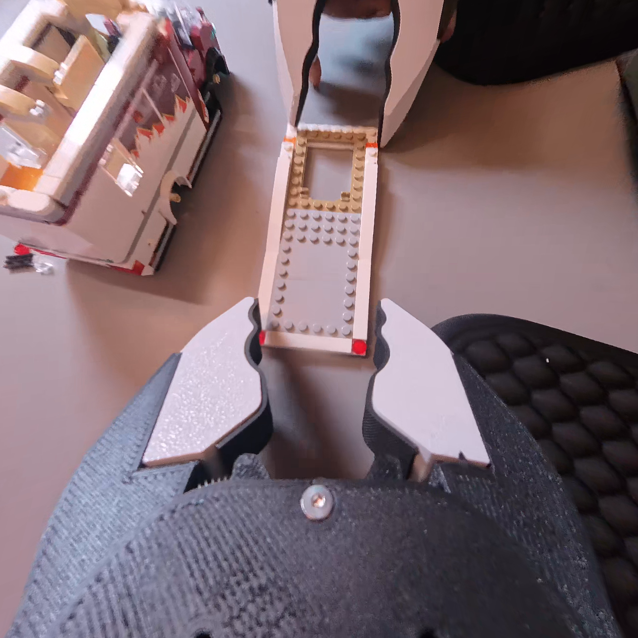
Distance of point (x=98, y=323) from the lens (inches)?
6.2 in
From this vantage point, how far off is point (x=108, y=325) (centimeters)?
15.8 cm
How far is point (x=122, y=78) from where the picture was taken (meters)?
0.119 m
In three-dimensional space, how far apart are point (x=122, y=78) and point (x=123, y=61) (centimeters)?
0.9 cm
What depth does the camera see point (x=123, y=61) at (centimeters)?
12.0 cm
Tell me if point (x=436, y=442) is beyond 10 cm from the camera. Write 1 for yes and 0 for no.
0
